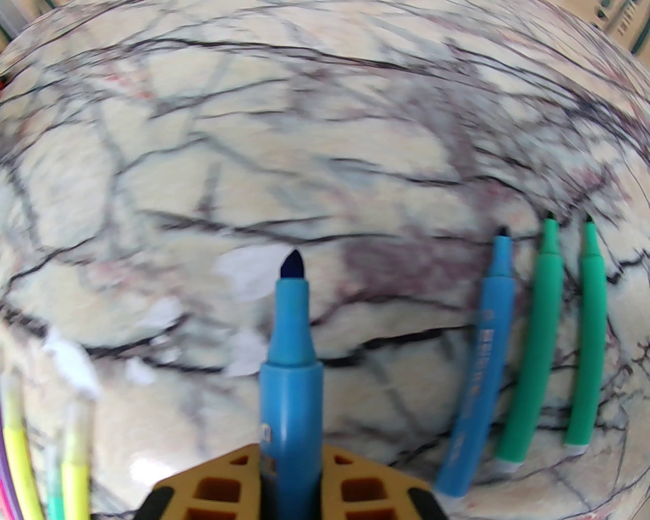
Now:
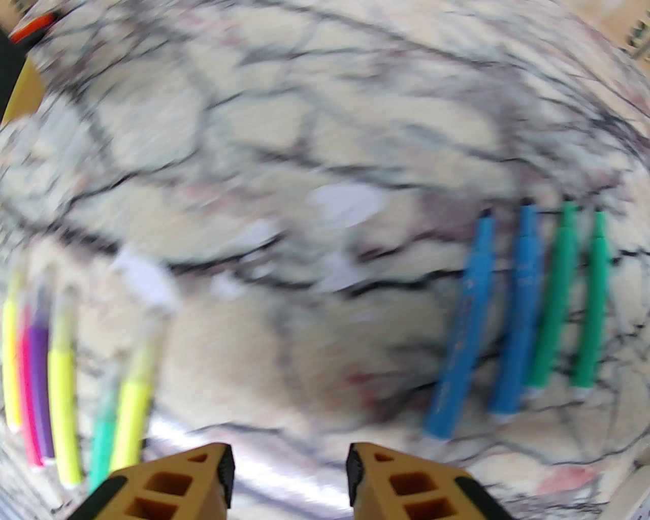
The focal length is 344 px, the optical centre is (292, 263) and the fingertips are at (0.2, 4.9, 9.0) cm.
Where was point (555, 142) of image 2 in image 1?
[526, 145]
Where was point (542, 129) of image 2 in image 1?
[507, 132]
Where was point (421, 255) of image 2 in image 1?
[349, 324]
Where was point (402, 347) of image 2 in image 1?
[336, 432]
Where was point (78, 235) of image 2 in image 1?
[16, 317]
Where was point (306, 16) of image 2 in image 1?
[220, 51]
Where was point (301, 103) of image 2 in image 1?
[209, 154]
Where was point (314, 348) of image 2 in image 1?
[231, 437]
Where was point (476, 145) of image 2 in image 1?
[420, 169]
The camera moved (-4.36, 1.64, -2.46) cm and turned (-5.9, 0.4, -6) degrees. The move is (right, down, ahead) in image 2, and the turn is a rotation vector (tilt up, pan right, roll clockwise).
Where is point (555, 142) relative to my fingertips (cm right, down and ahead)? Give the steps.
Same point in image 1: (526, 145)
Lens distortion: too large to triangulate
Estimated depth: about 16.7 cm
Right of the camera: about 18.2 cm
Down from the camera: about -8.3 cm
Offset = (right, down, depth) - fingertips = (18.2, -8.3, 16.7) - (0.2, 4.9, 9.0) = (18.0, -13.2, 7.7) cm
Between the fingers? no
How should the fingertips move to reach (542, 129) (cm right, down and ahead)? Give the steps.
Same point in image 1: (507, 132)
Lens distortion: too large to triangulate
Estimated depth: about 16.9 cm
Right of the camera: about 17.1 cm
Down from the camera: about -9.2 cm
Offset = (right, down, depth) - fingertips = (17.1, -9.2, 16.9) - (0.2, 4.9, 9.0) = (16.9, -14.1, 7.9) cm
Between the fingers? no
